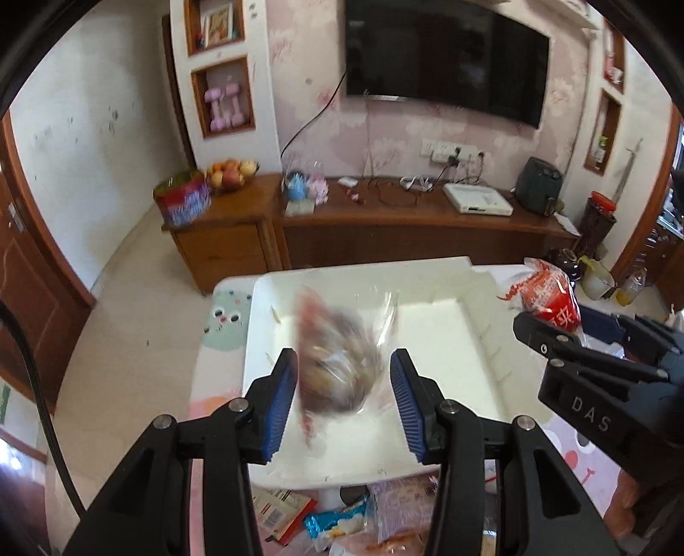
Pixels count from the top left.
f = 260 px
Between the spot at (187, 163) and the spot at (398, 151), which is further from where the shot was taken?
the spot at (187, 163)

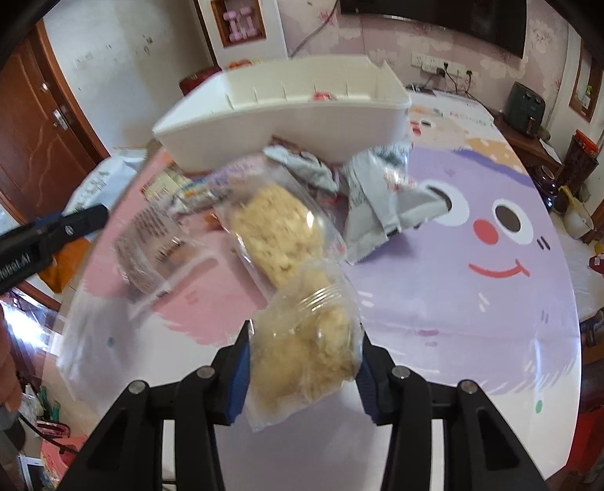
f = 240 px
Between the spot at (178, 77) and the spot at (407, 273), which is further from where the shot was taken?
the spot at (178, 77)

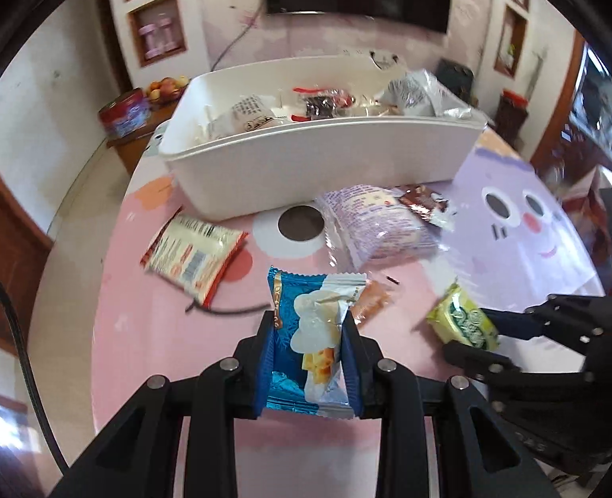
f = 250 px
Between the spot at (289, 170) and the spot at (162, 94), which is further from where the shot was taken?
the spot at (162, 94)

